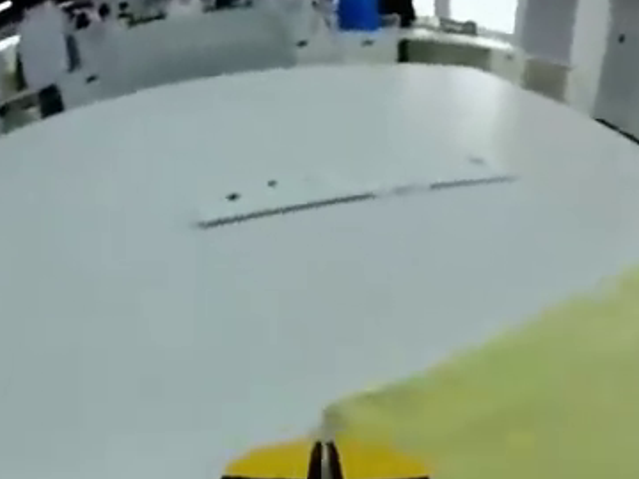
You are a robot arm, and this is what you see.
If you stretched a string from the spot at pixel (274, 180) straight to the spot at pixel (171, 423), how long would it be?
212 mm

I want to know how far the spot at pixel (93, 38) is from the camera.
1598 mm

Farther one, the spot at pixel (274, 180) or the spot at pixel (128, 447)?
the spot at pixel (274, 180)

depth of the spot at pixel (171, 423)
138 mm

